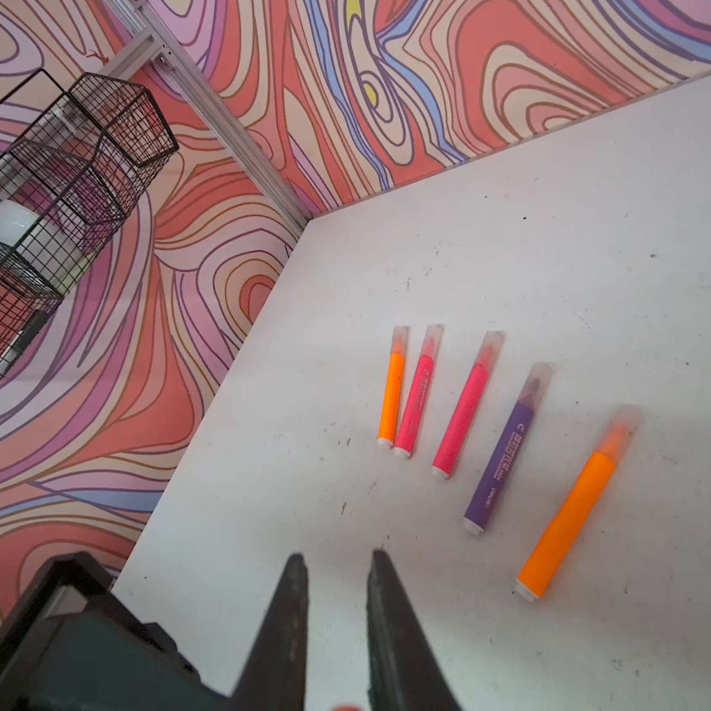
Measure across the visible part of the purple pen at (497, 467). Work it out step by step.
True size: about 13.6 cm
Endpoints: (472, 529), (541, 367)
Size in the image = sqrt((541 - 472)^2 + (529 - 367)^2) = 176 px
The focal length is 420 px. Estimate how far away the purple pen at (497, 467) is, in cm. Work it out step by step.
Distance = focal length * true size / size in the image = 420 * 13.6 / 176 = 32.5 cm
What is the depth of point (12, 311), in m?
0.515
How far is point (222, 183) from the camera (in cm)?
76.3
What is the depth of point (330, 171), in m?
0.768
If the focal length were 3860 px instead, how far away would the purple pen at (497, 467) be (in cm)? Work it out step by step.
Distance = focal length * true size / size in the image = 3860 * 13.6 / 176 = 298.3 cm
